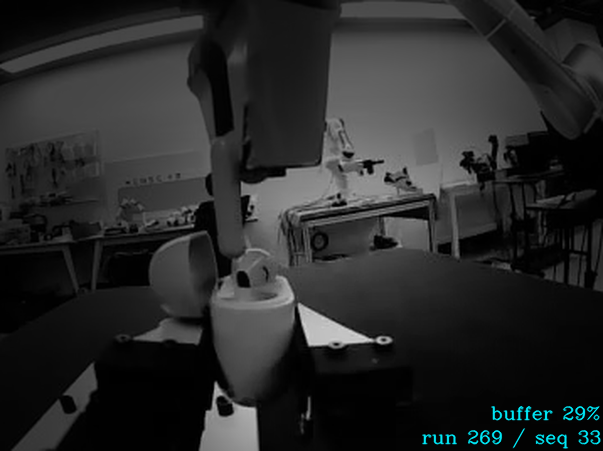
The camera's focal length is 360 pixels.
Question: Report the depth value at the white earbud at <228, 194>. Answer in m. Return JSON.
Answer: {"estimate_m": 0.09}

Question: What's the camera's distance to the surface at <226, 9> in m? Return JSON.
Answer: {"estimate_m": 0.07}

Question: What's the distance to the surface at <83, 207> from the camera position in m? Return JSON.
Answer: {"estimate_m": 2.81}

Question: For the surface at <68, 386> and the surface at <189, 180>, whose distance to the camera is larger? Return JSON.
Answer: {"estimate": "surface at <189, 180>"}

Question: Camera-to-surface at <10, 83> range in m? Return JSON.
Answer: {"estimate_m": 2.65}

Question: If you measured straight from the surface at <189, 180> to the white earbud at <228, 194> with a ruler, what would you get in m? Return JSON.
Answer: {"estimate_m": 3.00}

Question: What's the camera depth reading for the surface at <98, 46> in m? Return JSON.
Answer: {"estimate_m": 2.52}

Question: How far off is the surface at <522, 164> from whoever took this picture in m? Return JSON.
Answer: {"estimate_m": 2.56}

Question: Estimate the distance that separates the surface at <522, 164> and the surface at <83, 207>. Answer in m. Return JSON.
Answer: {"estimate_m": 3.89}

